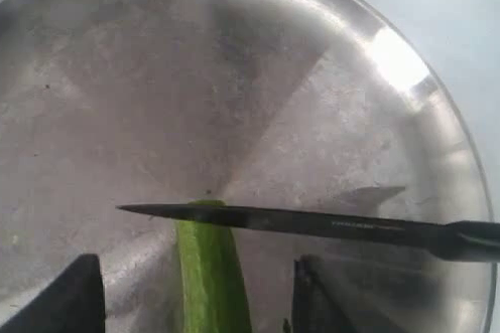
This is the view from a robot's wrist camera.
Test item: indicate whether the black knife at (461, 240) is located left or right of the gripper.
Right.
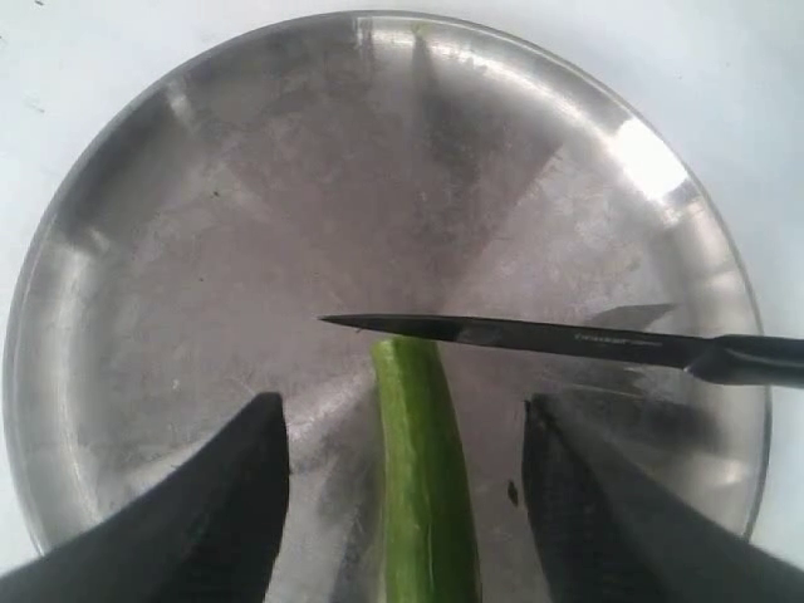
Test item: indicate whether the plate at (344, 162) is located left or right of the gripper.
Left.
